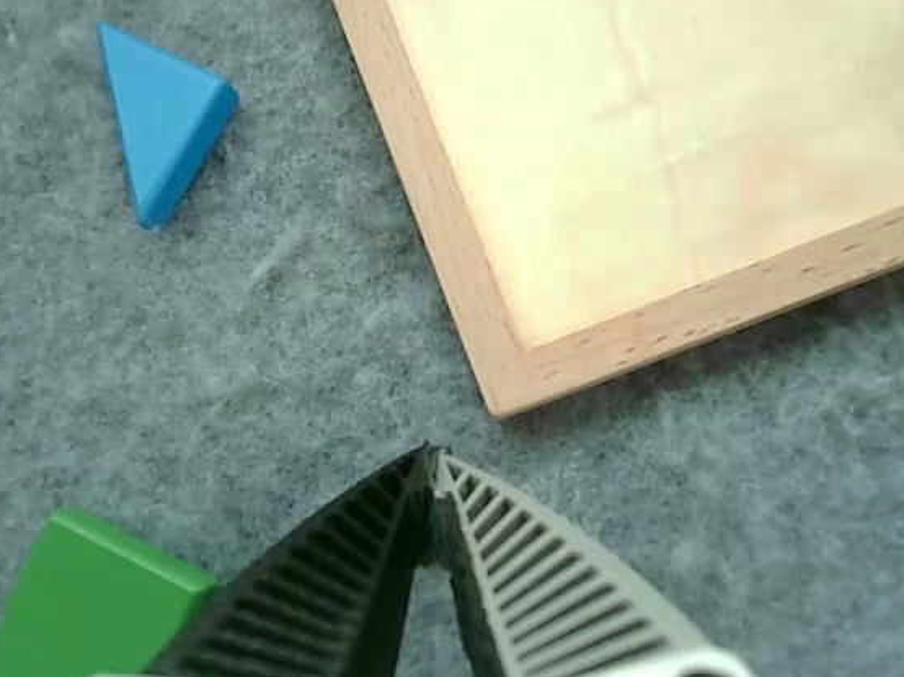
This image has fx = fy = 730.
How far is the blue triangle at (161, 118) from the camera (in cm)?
14.7
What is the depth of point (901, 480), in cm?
12.6
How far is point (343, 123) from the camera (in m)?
0.153
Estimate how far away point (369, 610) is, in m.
0.092
